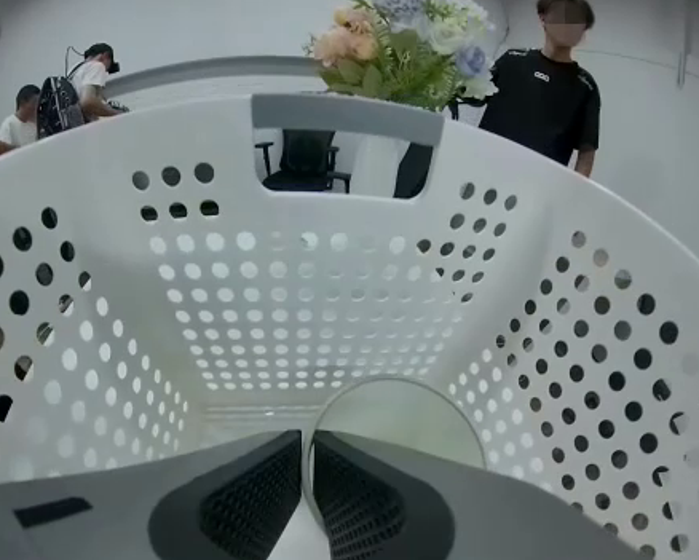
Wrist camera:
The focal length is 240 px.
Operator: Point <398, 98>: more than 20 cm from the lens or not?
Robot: yes
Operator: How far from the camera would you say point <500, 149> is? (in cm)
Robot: 12 cm
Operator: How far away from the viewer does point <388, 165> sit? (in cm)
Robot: 37 cm
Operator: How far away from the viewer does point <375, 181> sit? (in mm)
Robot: 386 mm
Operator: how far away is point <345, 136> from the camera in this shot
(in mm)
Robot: 2313 mm
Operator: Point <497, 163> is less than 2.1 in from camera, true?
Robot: no
